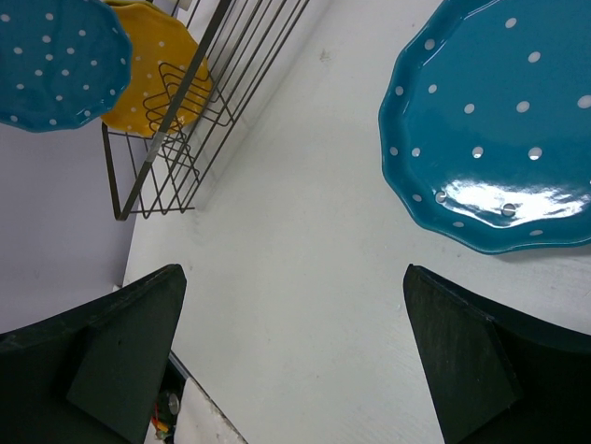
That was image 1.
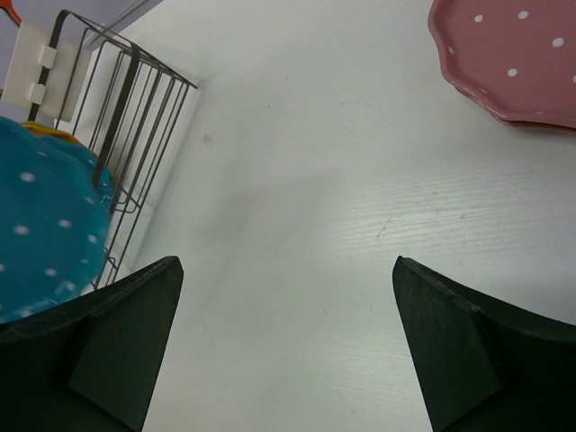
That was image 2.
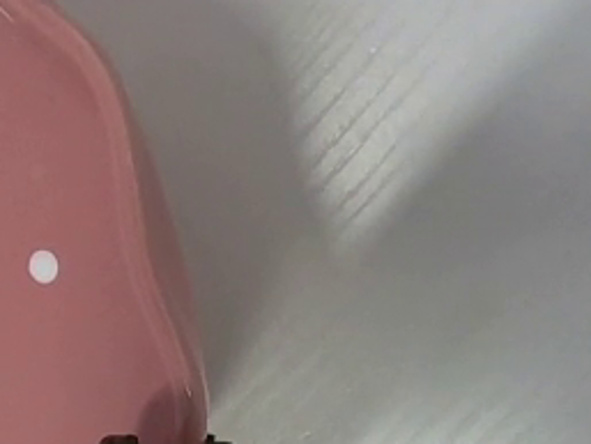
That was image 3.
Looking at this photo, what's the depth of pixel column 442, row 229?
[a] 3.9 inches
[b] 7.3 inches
[b]
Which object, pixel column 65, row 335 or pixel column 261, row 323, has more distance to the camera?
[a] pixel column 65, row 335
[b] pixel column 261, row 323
[b]
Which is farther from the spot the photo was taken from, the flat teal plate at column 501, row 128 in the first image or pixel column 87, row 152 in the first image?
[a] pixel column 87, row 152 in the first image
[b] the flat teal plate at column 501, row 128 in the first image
[a]
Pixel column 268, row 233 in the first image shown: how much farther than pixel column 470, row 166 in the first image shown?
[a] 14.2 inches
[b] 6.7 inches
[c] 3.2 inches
[b]
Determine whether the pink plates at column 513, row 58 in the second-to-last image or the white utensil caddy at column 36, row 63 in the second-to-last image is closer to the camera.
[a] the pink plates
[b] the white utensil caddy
[a]
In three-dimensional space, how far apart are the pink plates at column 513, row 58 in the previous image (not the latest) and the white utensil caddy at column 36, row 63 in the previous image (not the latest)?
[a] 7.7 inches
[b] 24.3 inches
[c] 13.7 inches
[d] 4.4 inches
[b]
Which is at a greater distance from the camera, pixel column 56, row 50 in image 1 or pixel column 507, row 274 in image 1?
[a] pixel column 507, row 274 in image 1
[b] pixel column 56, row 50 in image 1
[b]
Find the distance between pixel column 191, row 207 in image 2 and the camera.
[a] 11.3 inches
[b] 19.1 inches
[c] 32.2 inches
[b]
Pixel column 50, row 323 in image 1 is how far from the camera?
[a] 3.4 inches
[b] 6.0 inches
[a]
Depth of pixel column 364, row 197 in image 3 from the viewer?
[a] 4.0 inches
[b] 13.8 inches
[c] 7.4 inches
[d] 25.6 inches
[c]
